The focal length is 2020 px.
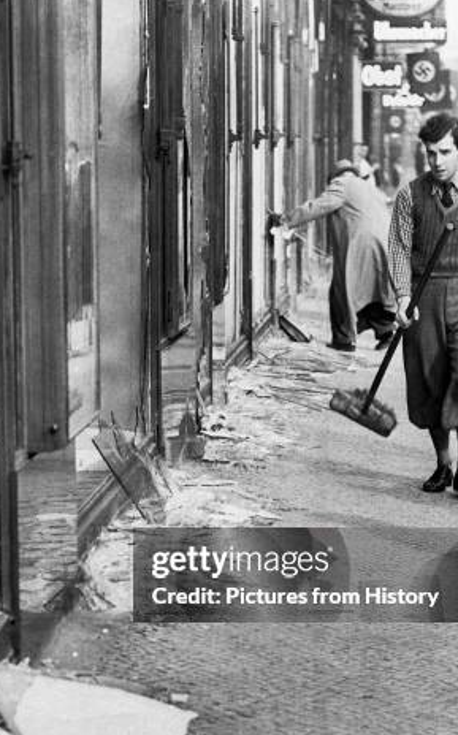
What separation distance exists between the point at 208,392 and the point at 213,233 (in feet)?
2.75

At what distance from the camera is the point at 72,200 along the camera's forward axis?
223 inches

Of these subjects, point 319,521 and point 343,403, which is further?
point 343,403

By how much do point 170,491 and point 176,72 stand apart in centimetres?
181

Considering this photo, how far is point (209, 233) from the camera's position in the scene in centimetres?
1042

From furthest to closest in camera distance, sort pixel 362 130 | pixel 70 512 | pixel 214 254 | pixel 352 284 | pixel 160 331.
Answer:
1. pixel 362 130
2. pixel 352 284
3. pixel 214 254
4. pixel 160 331
5. pixel 70 512

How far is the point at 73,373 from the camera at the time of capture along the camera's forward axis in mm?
5814

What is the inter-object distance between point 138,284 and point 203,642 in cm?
252

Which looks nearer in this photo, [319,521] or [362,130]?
[319,521]

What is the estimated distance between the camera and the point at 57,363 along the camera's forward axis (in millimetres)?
5513

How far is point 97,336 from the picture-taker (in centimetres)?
615

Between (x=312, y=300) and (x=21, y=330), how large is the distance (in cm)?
1606

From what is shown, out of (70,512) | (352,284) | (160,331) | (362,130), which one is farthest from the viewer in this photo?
(362,130)

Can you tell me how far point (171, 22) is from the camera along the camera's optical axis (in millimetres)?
8582

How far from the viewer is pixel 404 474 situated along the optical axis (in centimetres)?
951

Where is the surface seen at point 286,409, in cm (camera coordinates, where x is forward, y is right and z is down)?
(1176, 33, 24)

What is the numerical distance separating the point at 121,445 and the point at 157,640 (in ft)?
6.62

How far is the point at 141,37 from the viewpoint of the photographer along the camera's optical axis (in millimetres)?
8149

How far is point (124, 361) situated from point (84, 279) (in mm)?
2316

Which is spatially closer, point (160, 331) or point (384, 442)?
point (160, 331)

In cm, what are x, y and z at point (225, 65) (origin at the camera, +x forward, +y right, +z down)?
(1176, -2, -175)

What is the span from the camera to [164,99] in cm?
849

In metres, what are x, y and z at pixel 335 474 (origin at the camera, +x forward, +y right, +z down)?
(9.45, 0.50, 0.50)
